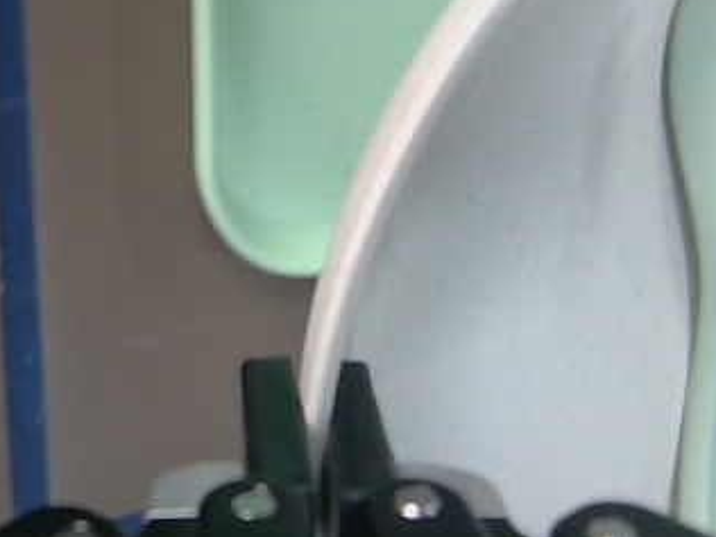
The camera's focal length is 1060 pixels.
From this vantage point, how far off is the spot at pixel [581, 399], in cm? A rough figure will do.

About 21 cm.

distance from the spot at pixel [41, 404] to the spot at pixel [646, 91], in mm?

roughly 165 mm

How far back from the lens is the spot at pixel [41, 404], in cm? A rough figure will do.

Maybe 26 cm.

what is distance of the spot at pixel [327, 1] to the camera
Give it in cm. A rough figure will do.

Roughly 27 cm from the viewpoint.

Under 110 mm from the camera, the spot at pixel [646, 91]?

no

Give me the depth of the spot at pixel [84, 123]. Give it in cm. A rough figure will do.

Around 25 cm.

